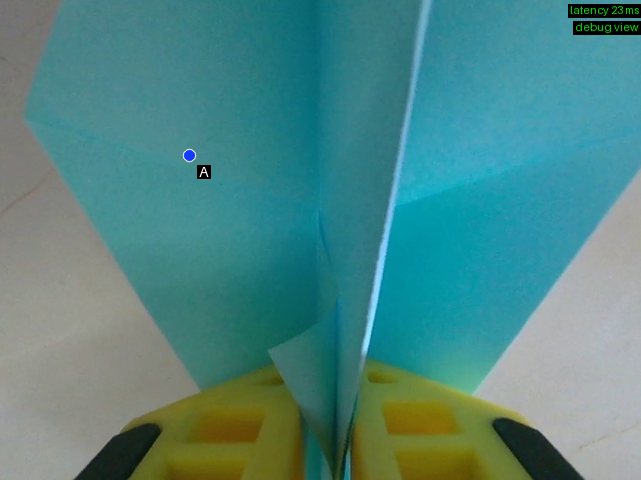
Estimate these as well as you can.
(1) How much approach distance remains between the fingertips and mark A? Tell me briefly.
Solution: 13mm ahead.
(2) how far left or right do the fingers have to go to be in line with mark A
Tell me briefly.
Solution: Just about 28mm left.
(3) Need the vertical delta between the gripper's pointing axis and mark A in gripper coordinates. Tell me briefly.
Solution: Jog 46mm up.
